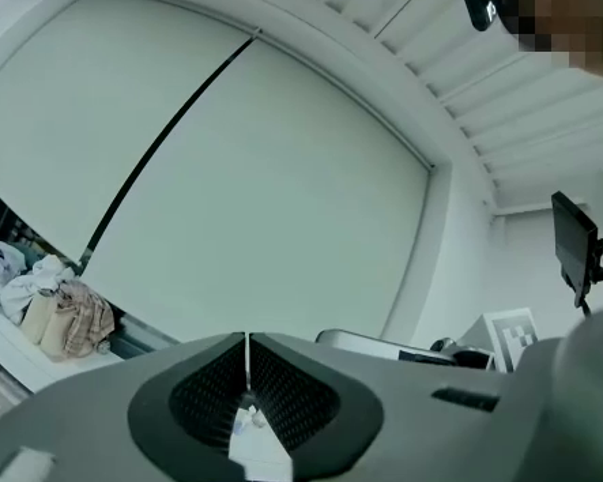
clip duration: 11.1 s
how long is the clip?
11.1 seconds

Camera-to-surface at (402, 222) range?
Close to 1499 mm.

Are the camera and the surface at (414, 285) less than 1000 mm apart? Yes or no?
No

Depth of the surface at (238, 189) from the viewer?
I'd say 989 mm.

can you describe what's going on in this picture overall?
it's a tilted, wide-angle view looking up past a gripper in a white room with a ribbed ceiling. big pale blinds cover the window, and a pile of crumpled fabric sits on the ledge at the left. there's a dark screen-like panel on the right.

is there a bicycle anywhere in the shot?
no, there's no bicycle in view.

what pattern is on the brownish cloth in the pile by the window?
plaid

